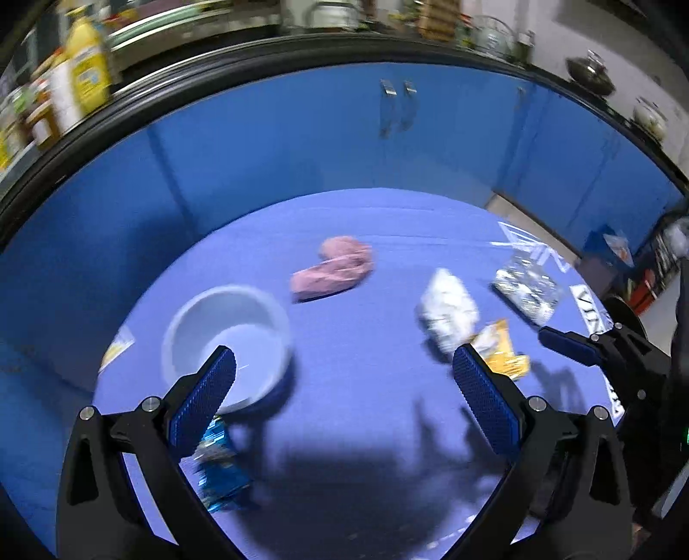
Which direction, left or right as seen in the image, should the blue wrapper be nudged to get it closer to the white paper wad?
Answer:
right
If this photo were flipped left-to-right, would the white paper wad appear to the left or right of the blue wrapper?
Answer:
left
If the gripper always grabs whichever remaining object is closest to the camera, would it grab the blue wrapper earlier than the white paper wad?
Answer:
yes
